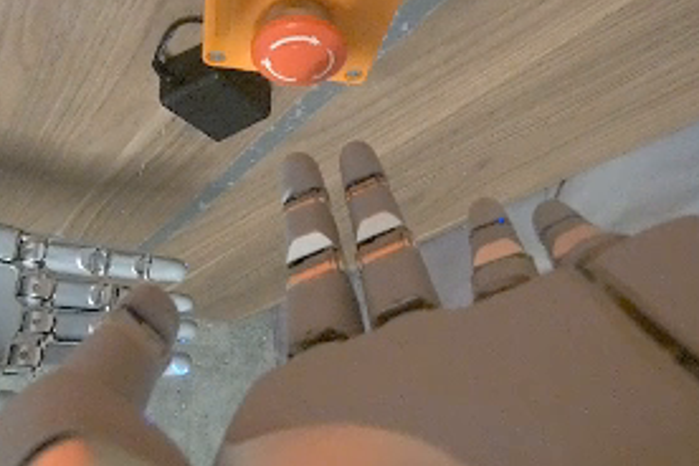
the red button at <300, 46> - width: 3.7 centimetres
